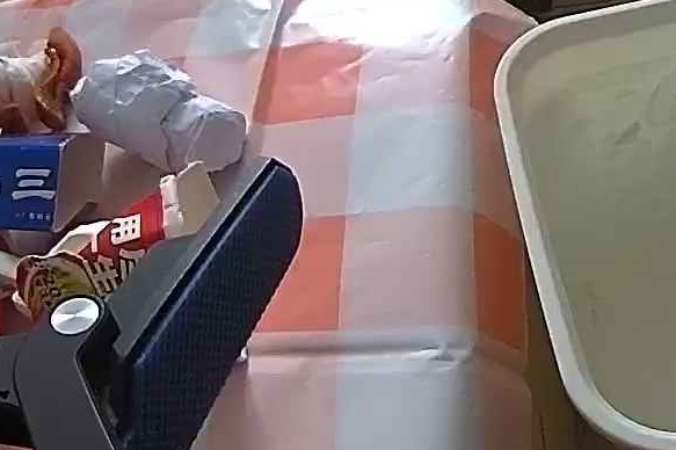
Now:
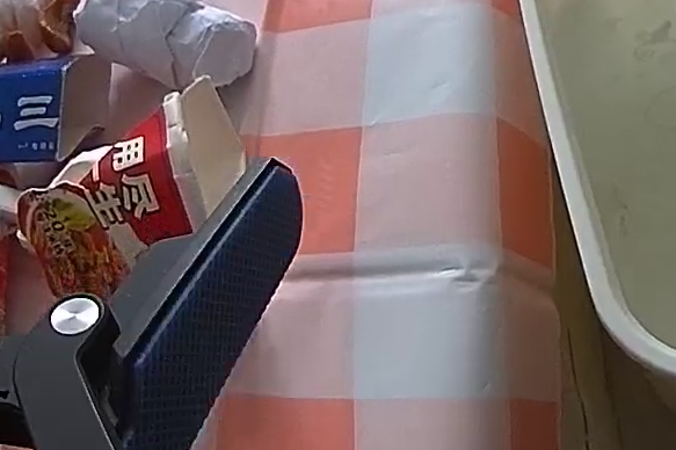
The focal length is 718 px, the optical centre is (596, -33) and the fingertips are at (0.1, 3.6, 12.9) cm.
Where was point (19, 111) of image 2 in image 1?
[17, 182]
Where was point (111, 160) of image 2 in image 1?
[109, 234]
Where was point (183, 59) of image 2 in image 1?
[177, 145]
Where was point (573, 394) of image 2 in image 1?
out of view
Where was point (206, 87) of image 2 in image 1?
[200, 172]
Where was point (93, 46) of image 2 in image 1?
[89, 126]
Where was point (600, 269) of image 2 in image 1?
[570, 354]
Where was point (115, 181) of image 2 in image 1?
[113, 254]
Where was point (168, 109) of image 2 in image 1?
[165, 190]
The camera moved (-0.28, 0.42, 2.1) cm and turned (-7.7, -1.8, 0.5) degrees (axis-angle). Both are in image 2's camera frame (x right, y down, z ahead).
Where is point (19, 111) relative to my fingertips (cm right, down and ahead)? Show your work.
Same point in image 1: (17, 182)
Lens distortion: too large to triangulate
Depth ≈ 22.7 cm
Right of the camera ≈ -24.7 cm
Down from the camera ≈ 6.2 cm
From the fingertips = (right, down, depth) - fingertips = (-24.7, 6.2, 22.7) - (0.1, 3.6, 12.9) = (-24.8, 2.6, 9.8) cm
Between the fingers? no
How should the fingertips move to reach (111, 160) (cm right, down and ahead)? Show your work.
Same point in image 1: (109, 234)
Lens distortion: too large to triangulate
Depth ≈ 20.3 cm
Right of the camera ≈ -17.0 cm
Down from the camera ≈ 6.8 cm
From the fingertips = (right, down, depth) - fingertips = (-17.0, 6.8, 20.3) - (0.1, 3.6, 12.9) = (-17.1, 3.2, 7.4) cm
Between the fingers? no
